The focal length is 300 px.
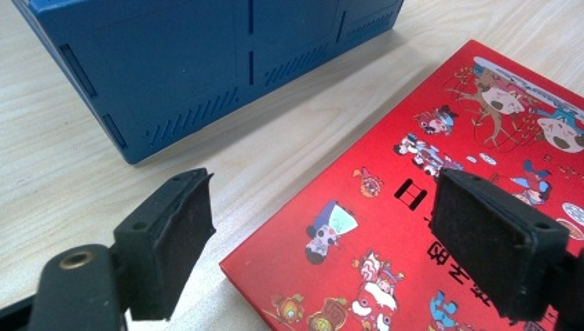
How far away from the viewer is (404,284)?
12.4 centimetres

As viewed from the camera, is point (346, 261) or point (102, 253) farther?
point (346, 261)

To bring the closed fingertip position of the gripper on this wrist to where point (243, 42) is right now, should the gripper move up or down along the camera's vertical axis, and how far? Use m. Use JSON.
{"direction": "up", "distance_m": 0.073}

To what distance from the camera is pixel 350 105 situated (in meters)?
0.215

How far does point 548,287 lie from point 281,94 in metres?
0.179

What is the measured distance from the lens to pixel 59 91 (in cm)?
19.1

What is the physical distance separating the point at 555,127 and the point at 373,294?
0.543 ft

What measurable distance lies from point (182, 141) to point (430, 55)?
22.2 cm

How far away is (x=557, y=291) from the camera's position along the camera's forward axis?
6.0cm

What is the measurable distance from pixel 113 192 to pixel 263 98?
0.358 ft

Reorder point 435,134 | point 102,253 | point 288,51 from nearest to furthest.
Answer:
1. point 102,253
2. point 435,134
3. point 288,51

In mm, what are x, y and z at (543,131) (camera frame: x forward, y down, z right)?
(182, -20, 156)

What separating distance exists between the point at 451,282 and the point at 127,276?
0.405ft

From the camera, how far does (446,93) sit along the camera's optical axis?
19.4 cm

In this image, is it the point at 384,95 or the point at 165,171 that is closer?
the point at 165,171

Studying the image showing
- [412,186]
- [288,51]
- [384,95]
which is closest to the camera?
[412,186]

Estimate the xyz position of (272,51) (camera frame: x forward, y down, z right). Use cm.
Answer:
(18.3, -7.0, -1.2)

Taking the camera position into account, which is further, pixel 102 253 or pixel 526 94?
pixel 526 94

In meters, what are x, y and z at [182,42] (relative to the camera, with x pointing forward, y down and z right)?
(0.136, -0.056, -0.049)

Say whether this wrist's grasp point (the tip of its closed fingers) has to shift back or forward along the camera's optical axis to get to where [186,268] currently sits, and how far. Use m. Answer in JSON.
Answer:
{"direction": "back", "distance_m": 0.035}

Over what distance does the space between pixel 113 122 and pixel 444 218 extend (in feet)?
0.471

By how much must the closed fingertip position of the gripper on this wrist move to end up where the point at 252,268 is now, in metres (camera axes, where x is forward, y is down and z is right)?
(0.009, 0.036, -0.026)

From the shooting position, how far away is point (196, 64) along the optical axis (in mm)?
149

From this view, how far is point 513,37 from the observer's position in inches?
11.67

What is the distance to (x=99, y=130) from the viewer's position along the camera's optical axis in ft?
0.584

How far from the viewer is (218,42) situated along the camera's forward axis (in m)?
0.149

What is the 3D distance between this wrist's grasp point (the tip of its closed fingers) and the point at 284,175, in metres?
0.065
